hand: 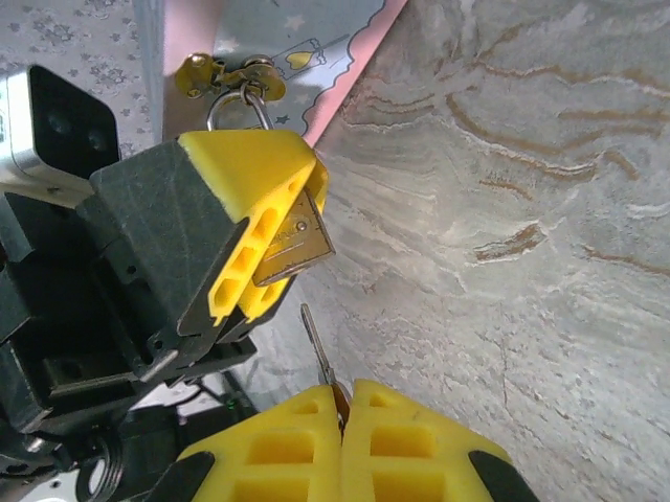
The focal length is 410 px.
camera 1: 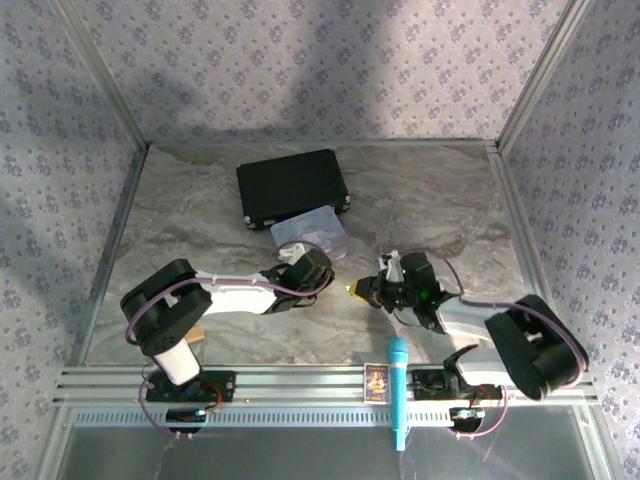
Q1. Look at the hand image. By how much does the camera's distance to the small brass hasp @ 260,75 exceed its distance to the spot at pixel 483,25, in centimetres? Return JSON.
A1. {"answer_cm": 3.2}

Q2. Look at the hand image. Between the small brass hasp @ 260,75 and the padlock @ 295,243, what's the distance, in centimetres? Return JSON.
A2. {"answer_cm": 6.1}

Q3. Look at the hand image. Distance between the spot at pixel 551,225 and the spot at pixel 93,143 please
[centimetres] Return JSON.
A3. {"answer_cm": 17.4}

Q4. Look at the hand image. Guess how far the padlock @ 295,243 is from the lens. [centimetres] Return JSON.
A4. {"answer_cm": 13.7}

